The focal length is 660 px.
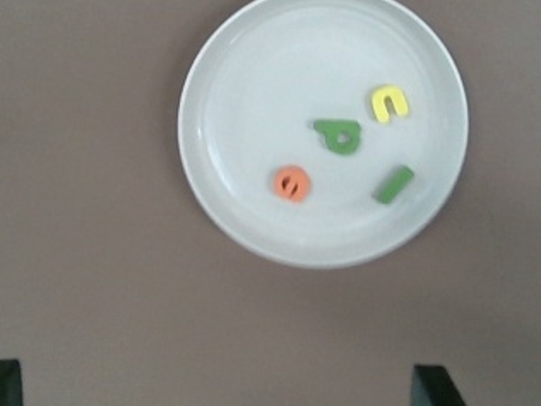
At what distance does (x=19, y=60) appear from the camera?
46.6 centimetres

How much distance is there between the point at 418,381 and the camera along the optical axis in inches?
5.59

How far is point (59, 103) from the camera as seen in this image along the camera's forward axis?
18.73 inches

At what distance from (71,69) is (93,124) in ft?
0.139

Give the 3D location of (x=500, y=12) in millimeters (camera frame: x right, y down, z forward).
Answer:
(159, -131, 446)

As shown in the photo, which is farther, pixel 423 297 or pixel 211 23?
pixel 423 297

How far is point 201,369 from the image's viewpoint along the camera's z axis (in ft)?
1.783

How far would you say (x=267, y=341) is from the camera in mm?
533

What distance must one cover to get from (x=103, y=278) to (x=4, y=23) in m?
0.204

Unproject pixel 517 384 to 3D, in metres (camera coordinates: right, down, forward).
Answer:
(0.195, 0.142, 0.538)

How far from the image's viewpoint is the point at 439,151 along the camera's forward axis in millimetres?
464

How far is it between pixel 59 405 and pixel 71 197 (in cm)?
18.1

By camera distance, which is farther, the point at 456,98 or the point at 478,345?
the point at 478,345

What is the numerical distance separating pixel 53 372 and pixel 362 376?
0.248 metres

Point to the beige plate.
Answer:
(245, 93)

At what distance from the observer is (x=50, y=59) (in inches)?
18.31

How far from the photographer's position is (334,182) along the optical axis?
0.484 m

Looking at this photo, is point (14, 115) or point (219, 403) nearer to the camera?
point (14, 115)
